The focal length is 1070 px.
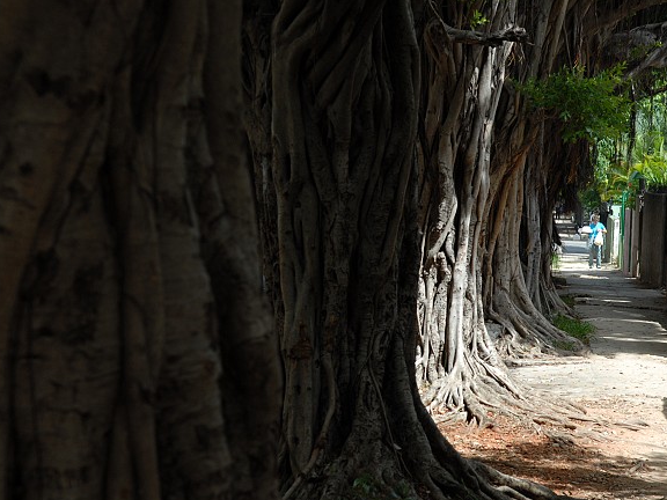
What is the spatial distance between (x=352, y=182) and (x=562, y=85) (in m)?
6.06

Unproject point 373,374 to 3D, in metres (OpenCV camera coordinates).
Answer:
(0.20, 0.63, 5.44)

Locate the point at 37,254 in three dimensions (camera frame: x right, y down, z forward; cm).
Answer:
(-68, 1, 247)

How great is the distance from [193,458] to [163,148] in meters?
0.78

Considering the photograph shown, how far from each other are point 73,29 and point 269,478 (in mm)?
1306

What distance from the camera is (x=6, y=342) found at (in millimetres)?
2484

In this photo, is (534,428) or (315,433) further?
(534,428)

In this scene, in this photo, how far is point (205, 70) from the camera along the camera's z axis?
2.82m

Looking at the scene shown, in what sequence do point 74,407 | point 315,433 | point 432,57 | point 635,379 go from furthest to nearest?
point 635,379 > point 432,57 > point 315,433 > point 74,407

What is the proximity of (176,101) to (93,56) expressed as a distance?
28cm

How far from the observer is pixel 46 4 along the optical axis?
7.91 ft

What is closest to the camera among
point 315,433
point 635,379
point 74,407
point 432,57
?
point 74,407

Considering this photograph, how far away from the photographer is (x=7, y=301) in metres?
2.46

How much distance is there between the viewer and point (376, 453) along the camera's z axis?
532 cm

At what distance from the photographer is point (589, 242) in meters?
37.0

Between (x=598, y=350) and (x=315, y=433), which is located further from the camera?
(x=598, y=350)

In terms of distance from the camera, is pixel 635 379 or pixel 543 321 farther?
pixel 543 321

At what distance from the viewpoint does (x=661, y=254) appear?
26456 mm

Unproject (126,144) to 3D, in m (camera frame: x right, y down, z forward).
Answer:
(-0.49, -0.25, 2.59)

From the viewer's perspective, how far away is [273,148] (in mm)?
5456

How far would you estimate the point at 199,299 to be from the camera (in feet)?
8.93

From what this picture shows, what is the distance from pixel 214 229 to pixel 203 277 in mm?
151

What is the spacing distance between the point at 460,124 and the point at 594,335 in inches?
282
